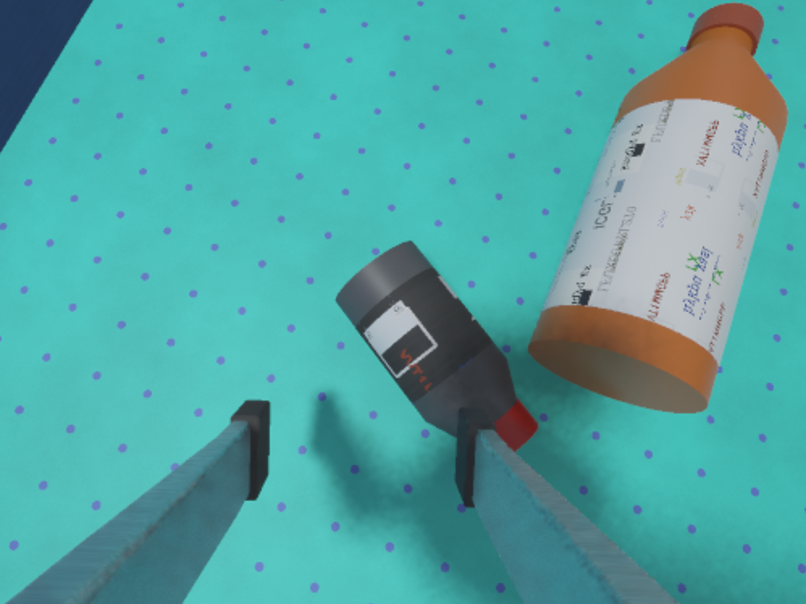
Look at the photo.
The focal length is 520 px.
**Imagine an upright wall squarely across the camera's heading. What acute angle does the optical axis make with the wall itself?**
15 degrees.

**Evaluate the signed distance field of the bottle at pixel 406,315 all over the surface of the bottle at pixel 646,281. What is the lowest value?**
0.4 inches.

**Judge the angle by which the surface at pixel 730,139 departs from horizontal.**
1 degree.

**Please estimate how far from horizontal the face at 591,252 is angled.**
59 degrees.

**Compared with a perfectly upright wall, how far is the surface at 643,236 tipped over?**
60 degrees.

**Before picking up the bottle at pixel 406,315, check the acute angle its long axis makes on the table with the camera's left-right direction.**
52 degrees.

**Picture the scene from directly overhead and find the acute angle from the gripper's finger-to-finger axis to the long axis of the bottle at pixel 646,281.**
67 degrees.

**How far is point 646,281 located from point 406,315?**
3.5 inches.

